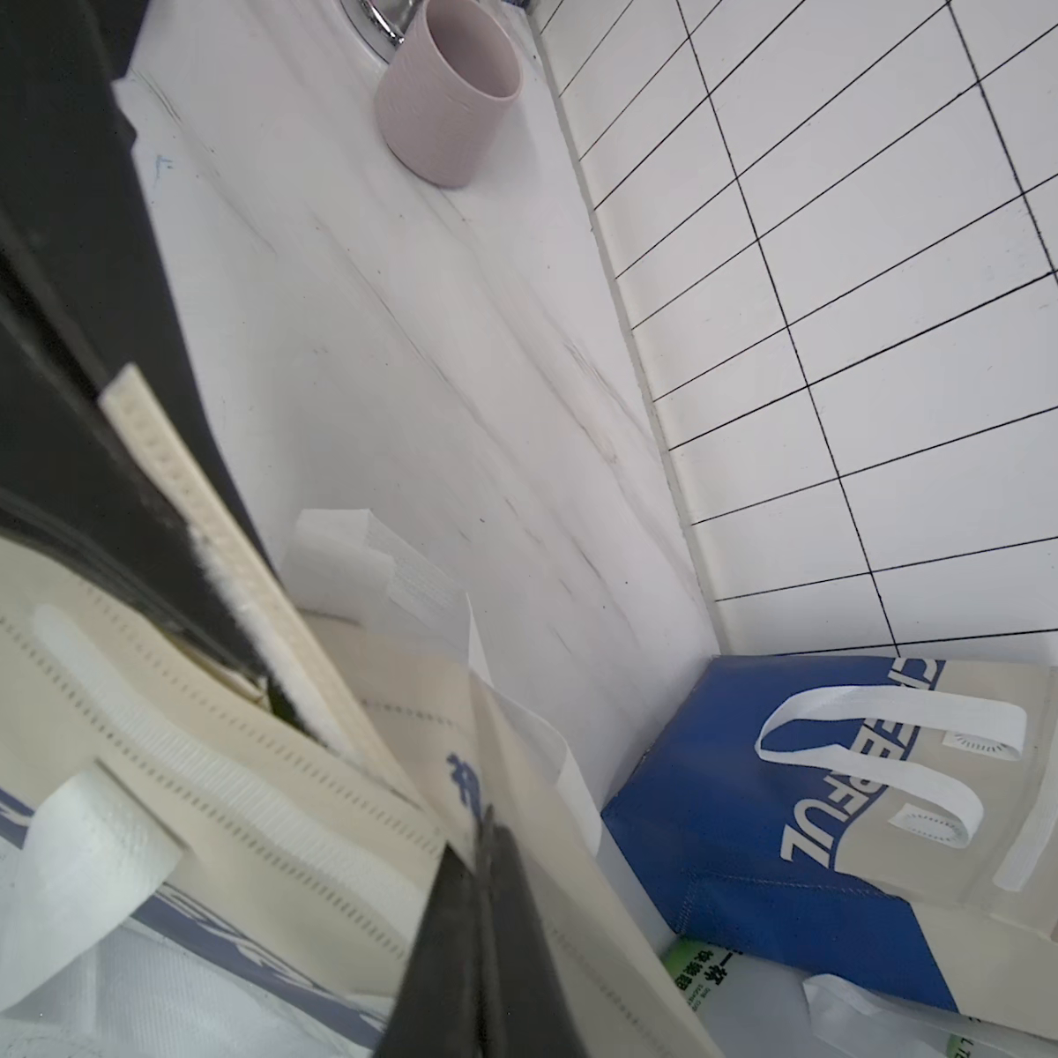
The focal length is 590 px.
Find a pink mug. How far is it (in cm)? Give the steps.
Pixel: (450, 78)
Endpoints: (393, 59), (502, 118)
Span in the image = sqrt((502 - 393)^2 + (118 - 59)^2) = 124 px
Actual span: about 9.3 cm
Depth = focal length * actual span / span in the image = 590 * 9.3 / 124 = 44.2 cm
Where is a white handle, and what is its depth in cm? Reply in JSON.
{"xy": [986, 718], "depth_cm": 34.2}
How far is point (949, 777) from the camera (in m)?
0.312
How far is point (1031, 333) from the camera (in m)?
0.387
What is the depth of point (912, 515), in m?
0.458
